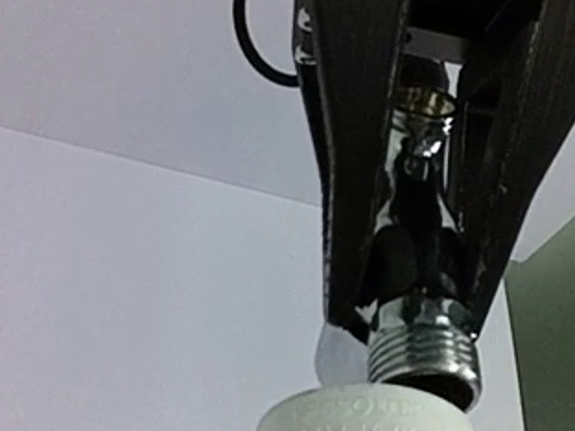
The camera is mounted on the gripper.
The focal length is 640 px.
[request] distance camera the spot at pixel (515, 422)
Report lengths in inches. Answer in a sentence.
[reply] From where the picture was taken, the spot at pixel (515, 422) is about 32.9 in away.
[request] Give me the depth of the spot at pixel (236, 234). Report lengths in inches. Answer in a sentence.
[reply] In camera coordinates, the spot at pixel (236, 234) has a depth of 34.3 in.
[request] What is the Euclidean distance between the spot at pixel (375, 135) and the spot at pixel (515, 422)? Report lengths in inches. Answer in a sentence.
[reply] The actual distance between the spot at pixel (375, 135) and the spot at pixel (515, 422) is close to 33.4 in.
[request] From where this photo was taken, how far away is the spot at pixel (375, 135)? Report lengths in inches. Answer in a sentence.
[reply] The camera depth at the spot at pixel (375, 135) is 4.3 in.
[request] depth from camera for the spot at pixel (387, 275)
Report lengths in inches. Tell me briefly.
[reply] The spot at pixel (387, 275) sits 4.5 in from the camera.
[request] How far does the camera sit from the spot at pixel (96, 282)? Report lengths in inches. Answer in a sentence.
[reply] In camera coordinates, the spot at pixel (96, 282) has a depth of 29.6 in.
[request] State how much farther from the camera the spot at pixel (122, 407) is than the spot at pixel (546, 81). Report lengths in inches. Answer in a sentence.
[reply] The spot at pixel (122, 407) is farther from the camera than the spot at pixel (546, 81) by 22.3 in.
